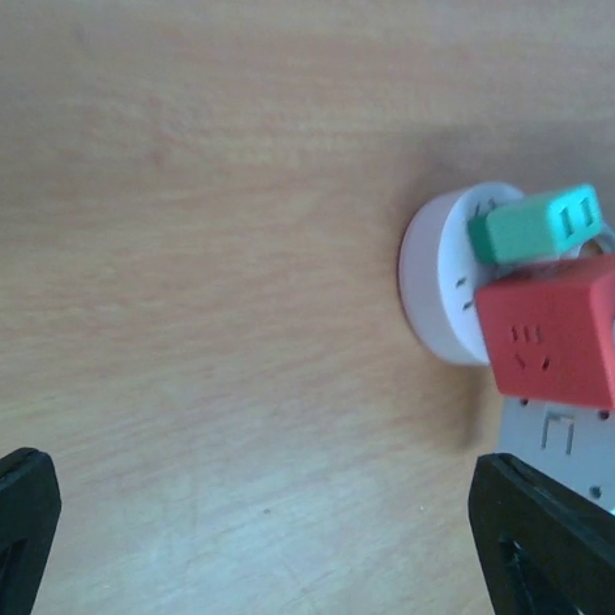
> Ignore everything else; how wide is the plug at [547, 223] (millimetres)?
Around 28 millimetres
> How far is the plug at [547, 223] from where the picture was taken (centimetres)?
Around 23.0 centimetres
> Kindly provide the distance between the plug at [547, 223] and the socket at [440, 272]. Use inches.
Around 2.0 inches
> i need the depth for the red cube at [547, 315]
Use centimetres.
Around 23.0 centimetres
